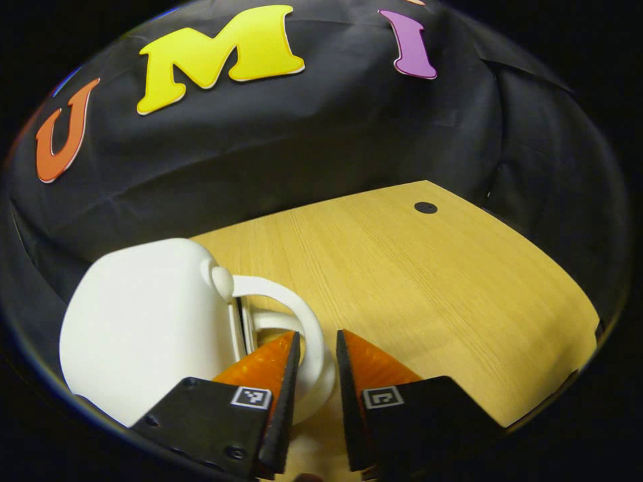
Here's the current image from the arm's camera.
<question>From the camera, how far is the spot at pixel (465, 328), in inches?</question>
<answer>approximately 7.6 in</answer>
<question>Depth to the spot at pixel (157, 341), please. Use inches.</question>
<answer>approximately 3.5 in</answer>
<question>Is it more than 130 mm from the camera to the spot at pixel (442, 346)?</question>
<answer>yes</answer>
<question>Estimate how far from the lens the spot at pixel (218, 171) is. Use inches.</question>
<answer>approximately 13.8 in</answer>
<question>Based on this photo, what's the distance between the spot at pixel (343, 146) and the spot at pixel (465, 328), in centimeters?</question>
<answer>approximately 42.5 cm</answer>
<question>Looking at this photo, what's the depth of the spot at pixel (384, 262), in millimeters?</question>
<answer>approximately 310 mm</answer>
